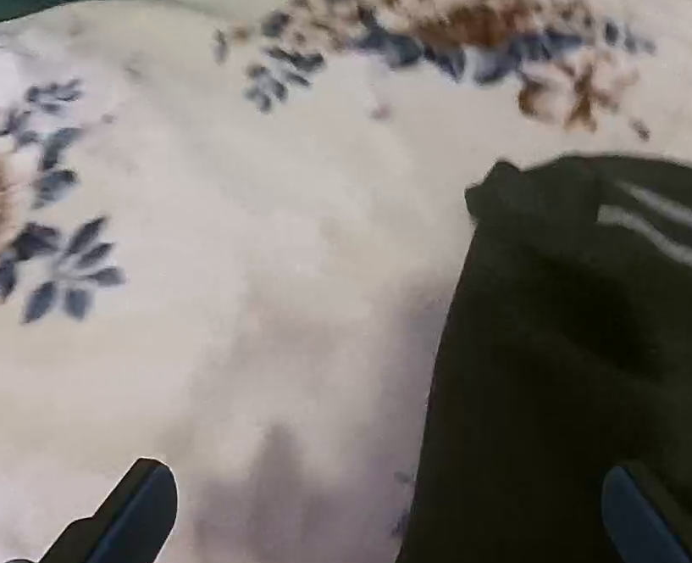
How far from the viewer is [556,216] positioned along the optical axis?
0.228 metres

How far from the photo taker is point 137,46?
1.106 feet

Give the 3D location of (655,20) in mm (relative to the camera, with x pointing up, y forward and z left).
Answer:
(207, 314, -233)

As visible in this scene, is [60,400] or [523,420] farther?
[60,400]

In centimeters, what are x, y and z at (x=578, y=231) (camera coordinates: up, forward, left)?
(2.4, 22.3, -10.7)

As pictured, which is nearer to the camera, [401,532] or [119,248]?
[401,532]

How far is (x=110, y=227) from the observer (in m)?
0.269

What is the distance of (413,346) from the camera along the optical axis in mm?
229

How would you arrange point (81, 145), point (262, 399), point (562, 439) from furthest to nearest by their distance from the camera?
point (81, 145) > point (262, 399) > point (562, 439)

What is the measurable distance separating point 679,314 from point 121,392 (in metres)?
0.261

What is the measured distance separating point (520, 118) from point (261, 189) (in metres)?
0.151

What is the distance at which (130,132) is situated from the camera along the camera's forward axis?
0.300m

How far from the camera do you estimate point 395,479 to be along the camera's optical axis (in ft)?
0.670

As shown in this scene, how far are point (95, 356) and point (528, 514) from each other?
0.689 feet

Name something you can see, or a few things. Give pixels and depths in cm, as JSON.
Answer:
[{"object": "floral bed", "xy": [230, 210], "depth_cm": 26.8}]

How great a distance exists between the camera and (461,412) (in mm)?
191

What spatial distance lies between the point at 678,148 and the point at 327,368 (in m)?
0.244

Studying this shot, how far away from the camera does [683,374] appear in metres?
0.184
